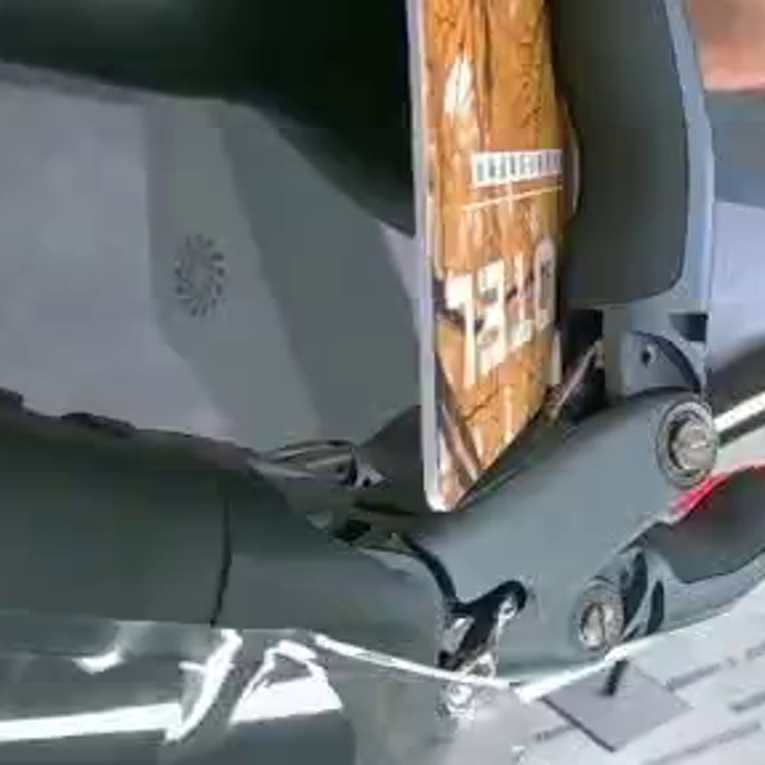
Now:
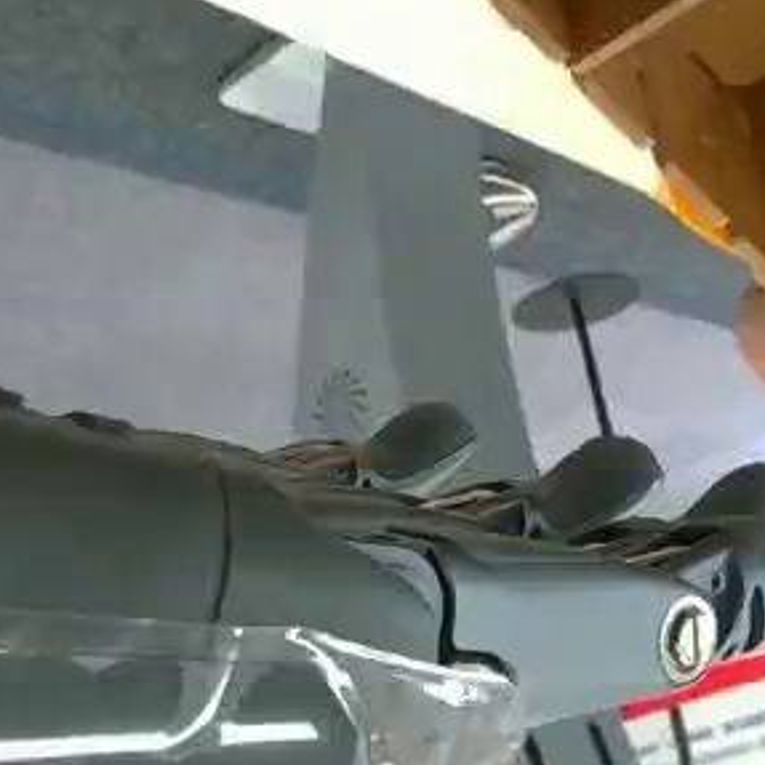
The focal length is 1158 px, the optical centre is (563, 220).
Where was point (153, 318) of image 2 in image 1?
[19, 243]
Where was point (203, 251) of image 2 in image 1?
[56, 162]
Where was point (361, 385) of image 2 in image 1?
[217, 248]
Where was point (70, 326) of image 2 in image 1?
out of view
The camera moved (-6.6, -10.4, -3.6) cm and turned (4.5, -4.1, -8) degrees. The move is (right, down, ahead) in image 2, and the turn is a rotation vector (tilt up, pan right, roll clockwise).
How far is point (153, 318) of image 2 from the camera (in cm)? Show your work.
Match in image 1: (19, 243)
Lens distortion: small
With the camera's turn undone = (19, 243) rotated by (-4.5, 4.1, 8) degrees = (112, 264)
Shift in y = 264 - 318 = -54 px
Pixels from centre = 264 - 220 = 44 px
Depth = (focal length * move down - pixels from centre * move ahead) / shift = (1158 * (-10.4) - 44 * (-3.6)) / (-54) = (-12043.2 - (-158.4)) / (-54) = -11884.8 / (-54) = 220.1 cm
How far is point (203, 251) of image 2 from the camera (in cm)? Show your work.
Match in image 1: (56, 162)
Lens distortion: small
With the camera's turn undone = (56, 162) rotated by (-4.5, 4.1, 8) degrees = (159, 191)
Shift in y = 191 - 251 = -60 px
Pixels from centre = 191 - 220 = -29 px
Depth = (focal length * move down - pixels from centre * move ahead) / shift = (1158 * (-10.4) - (-29) * (-3.6)) / (-60) = (-12043.2 - 104.4) / (-60) = -12147.6 / (-60) = 202.5 cm
